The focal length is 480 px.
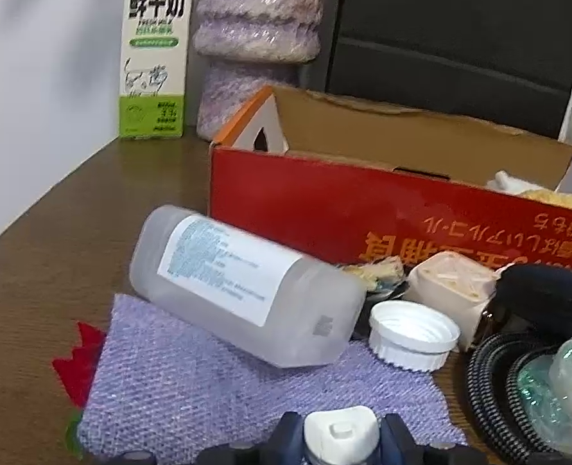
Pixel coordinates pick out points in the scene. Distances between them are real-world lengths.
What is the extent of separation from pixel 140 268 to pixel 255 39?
0.32 m

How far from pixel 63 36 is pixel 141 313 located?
560 mm

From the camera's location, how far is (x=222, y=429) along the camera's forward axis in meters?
0.14

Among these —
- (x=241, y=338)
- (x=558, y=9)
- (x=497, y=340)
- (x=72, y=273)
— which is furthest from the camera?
(x=558, y=9)

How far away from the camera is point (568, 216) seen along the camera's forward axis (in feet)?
0.79

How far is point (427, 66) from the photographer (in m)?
0.46

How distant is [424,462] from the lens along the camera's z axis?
9.8 cm

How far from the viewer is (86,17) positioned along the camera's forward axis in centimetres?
55.7

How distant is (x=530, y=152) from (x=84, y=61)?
22.16 inches

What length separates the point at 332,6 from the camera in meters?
0.51

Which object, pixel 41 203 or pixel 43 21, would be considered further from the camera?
pixel 43 21

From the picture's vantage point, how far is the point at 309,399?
0.595 ft

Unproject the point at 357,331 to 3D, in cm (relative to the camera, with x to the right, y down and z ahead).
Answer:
(3.4, 4.7, 22.3)

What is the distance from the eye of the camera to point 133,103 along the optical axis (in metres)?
0.50

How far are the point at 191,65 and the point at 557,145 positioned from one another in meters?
0.41

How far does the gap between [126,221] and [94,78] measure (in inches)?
14.31

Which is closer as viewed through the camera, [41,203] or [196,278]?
[196,278]

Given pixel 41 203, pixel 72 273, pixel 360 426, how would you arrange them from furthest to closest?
pixel 41 203 > pixel 72 273 > pixel 360 426

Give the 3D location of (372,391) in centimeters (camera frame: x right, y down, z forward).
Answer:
(3.5, 6.5, 18.8)

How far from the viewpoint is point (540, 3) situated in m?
0.41

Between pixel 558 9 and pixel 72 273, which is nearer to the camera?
pixel 72 273

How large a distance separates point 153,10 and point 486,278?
42.3 centimetres

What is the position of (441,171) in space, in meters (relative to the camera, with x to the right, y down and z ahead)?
(0.158, -0.066, 0.476)
